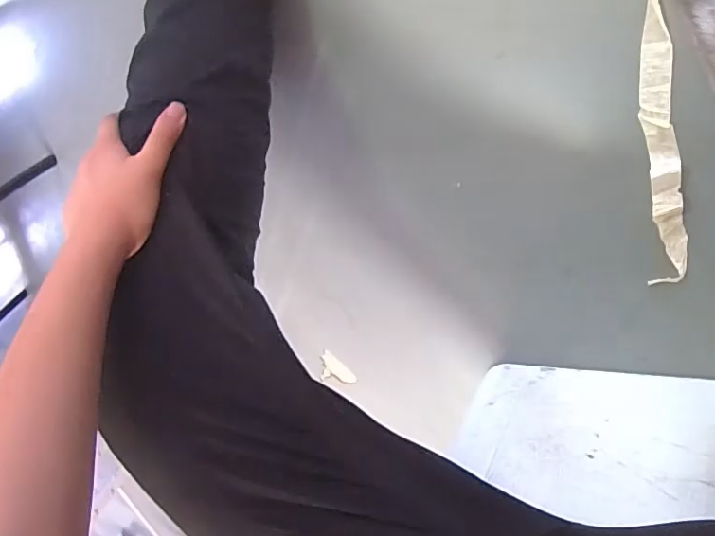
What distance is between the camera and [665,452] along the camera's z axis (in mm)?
446

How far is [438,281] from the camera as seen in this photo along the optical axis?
2.036 ft

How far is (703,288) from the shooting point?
452mm

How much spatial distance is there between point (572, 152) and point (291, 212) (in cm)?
33.6

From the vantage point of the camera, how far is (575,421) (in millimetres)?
518

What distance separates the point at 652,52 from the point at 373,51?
0.805ft

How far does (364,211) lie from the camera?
0.623 meters

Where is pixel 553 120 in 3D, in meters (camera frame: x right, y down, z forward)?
(0.158, -0.127, 0.460)

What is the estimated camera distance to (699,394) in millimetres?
485

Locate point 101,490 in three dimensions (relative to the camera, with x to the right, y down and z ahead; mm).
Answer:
(-748, 558, 1411)

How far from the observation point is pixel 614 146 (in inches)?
17.28

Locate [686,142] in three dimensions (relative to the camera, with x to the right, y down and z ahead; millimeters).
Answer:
(255, -107, 403)

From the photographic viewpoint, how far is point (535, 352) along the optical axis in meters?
0.604

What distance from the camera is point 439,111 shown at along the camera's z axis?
515mm
